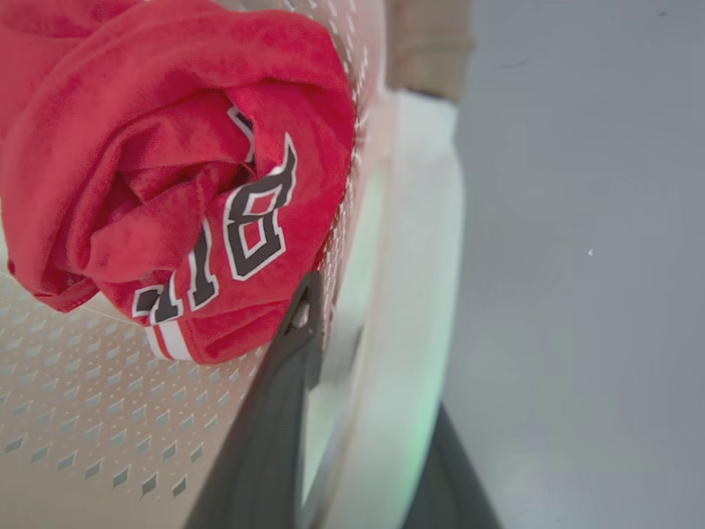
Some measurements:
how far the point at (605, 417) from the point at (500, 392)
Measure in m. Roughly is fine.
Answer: Best guess: 0.07 m.
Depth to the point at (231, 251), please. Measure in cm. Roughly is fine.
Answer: The camera is 15 cm from the point at (231, 251).
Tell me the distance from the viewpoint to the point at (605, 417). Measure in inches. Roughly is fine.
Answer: About 10 in from the camera.
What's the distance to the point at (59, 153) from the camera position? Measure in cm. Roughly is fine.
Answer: Close to 12 cm.
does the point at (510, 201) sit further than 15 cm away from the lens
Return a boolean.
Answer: true
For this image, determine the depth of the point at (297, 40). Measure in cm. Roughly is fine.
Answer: Estimated at 13 cm.
